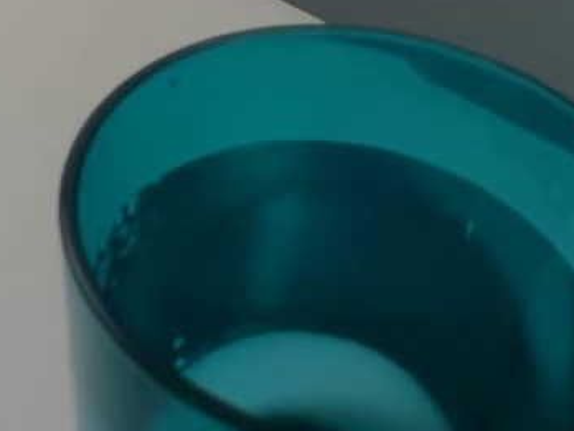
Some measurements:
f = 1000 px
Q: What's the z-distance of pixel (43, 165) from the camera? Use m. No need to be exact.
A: around 0.26 m
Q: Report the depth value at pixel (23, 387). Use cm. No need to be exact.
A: around 21 cm
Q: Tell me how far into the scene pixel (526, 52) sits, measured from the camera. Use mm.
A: around 431 mm
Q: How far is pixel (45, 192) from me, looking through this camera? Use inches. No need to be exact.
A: around 10 in
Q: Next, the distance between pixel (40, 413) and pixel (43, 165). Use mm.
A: around 73 mm
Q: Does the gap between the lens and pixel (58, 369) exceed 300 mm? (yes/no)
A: no
